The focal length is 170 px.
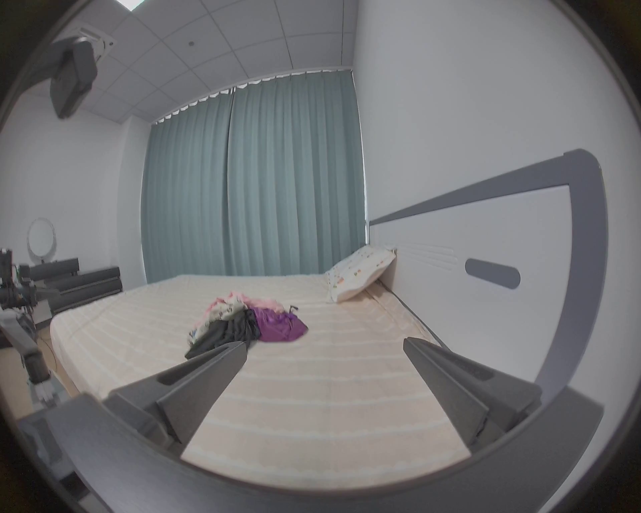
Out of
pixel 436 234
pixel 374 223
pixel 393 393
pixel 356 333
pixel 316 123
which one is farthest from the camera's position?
pixel 316 123

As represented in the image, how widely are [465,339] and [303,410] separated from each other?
1.336 feet

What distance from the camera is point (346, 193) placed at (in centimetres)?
177.4

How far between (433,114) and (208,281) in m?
1.80

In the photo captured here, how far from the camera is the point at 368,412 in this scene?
0.27 meters

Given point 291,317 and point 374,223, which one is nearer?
point 291,317

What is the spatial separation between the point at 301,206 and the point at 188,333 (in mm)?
1543

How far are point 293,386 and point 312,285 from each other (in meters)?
0.88

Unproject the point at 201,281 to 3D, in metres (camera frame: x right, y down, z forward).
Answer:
(-1.087, 0.223, 1.397)

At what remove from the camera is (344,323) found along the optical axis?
65.7 cm

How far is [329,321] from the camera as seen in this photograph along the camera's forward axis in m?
0.68

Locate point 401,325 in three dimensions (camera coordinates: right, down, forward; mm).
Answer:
(306, 257, 591)

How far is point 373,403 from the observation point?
289 millimetres

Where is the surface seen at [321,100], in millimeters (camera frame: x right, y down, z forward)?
(20, -1860, 1619)

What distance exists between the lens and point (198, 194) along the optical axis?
6.091 feet

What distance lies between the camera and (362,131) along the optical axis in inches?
61.58

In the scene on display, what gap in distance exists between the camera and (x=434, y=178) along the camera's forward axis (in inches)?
18.24

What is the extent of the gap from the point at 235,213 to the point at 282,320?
1.68 metres

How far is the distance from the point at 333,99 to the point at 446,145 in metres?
1.98

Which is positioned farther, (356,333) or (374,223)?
(374,223)

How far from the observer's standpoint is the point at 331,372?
0.40m

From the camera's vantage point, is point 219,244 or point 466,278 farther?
point 219,244

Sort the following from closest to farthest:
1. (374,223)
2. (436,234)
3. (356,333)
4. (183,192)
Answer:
1. (436,234)
2. (356,333)
3. (374,223)
4. (183,192)
